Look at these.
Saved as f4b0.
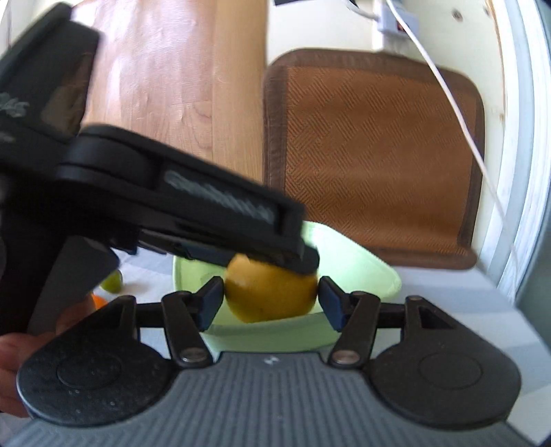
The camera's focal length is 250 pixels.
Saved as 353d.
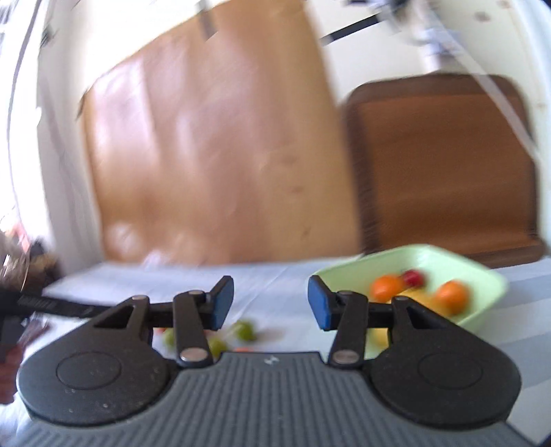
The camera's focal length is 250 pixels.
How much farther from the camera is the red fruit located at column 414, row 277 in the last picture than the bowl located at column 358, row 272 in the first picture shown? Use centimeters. 4.8 centimeters
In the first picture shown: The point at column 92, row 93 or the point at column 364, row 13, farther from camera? the point at column 92, row 93
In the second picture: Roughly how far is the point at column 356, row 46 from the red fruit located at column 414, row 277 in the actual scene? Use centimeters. 38.3 centimeters
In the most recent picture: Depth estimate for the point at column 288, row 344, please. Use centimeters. 25.2 centimeters
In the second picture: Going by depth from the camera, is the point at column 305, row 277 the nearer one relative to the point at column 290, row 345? no
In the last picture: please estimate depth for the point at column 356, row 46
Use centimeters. 35.3 centimeters
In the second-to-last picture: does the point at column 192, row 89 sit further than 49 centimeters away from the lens no
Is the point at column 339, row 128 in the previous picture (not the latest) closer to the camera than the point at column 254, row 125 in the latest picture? yes
